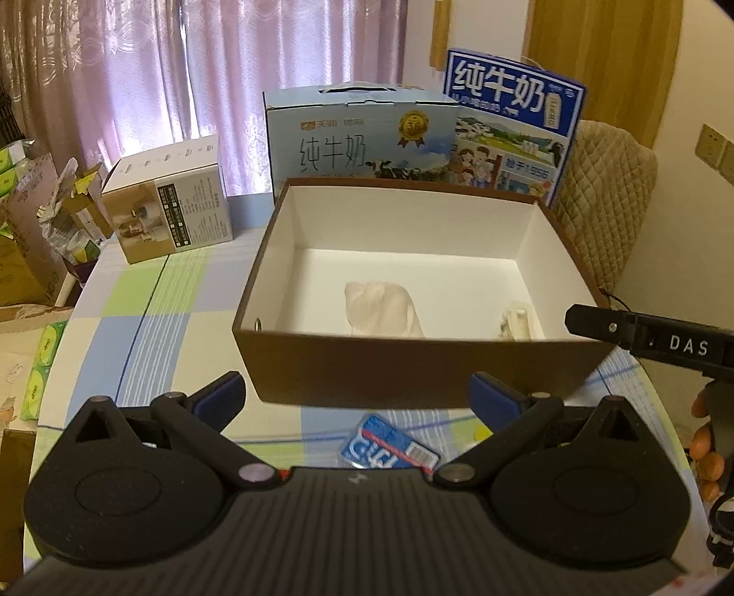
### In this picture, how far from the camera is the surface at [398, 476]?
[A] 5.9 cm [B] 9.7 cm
[A]

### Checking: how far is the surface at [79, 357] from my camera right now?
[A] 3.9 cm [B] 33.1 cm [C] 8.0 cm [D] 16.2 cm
[B]

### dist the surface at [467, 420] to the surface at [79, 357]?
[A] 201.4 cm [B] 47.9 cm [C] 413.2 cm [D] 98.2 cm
[B]

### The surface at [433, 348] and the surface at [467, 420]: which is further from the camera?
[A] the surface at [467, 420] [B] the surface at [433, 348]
[A]

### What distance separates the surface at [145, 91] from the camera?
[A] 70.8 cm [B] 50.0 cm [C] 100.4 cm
[C]

